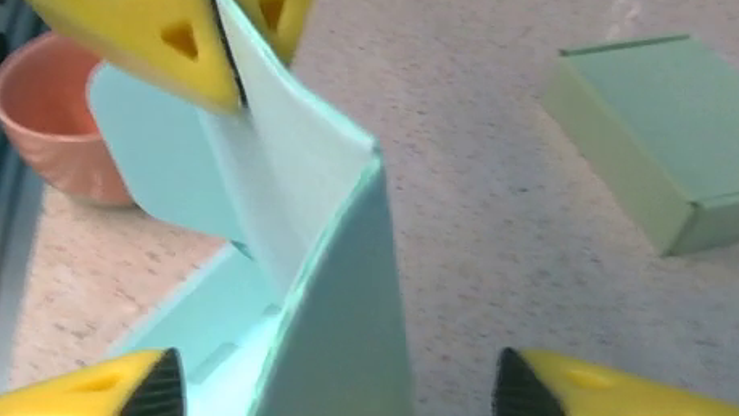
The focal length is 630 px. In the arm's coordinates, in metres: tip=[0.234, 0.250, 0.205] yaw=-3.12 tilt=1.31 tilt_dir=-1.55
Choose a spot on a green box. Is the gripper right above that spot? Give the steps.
Green box: pixel (709, 165)
Where the gripper would land: (340, 381)
Offset right in the image ≈ 0.212 m
Offset up in the image ≈ 0.211 m
Image right, in the arm's axes = (cos(yaw), sin(yaw)) = (cos(-3.12), sin(-3.12)) = (-1.000, -0.022)
Image up, in the arm's axes = (-sin(yaw), cos(yaw)) = (0.022, -1.000)
Move = offset right × image right + offset up × image up = 0.212 × (-1.000, -0.022) + 0.211 × (0.022, -1.000) = (-0.207, -0.216) m
Target = tip + move = (0.234, 0.250) + (-0.207, -0.216) = (0.027, 0.034) m
Length of the move = √((-0.207)² + (-0.216)²) = 0.299 m
Lined up (within 0.02 m)? 0.299 ≥ 0.02, so no
